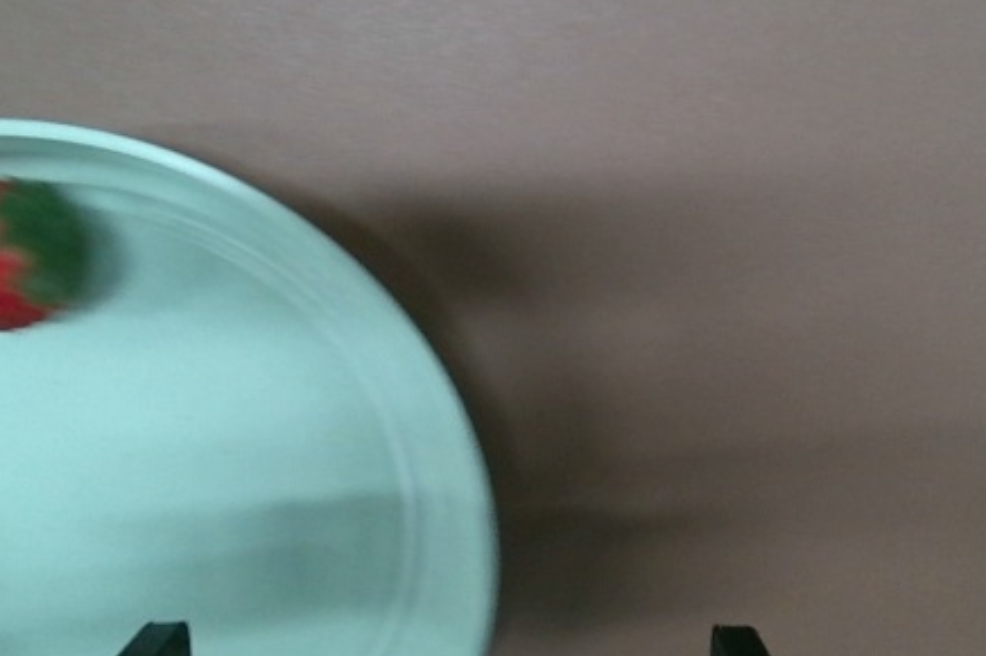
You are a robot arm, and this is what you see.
In a top-bottom mirrored copy of this photo, which side shows the mint-green plate at (x=227, y=449), left or right?

left

If the image is split into two equal columns numbered 0 and 1 from the right, which holds the mint-green plate at (x=227, y=449), column 0 or column 1?

column 1

